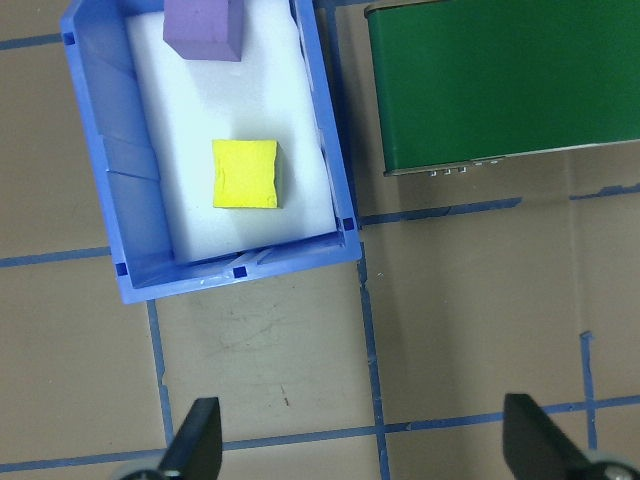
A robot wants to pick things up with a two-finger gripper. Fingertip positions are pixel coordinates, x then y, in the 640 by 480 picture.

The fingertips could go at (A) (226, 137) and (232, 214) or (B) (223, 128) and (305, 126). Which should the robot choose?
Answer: A

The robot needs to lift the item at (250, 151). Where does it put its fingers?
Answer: [[212, 176], [288, 176]]

